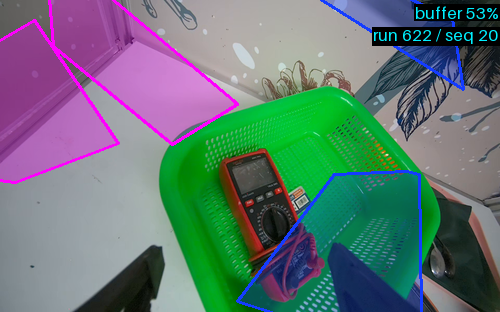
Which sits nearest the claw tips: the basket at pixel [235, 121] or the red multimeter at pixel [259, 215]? red multimeter
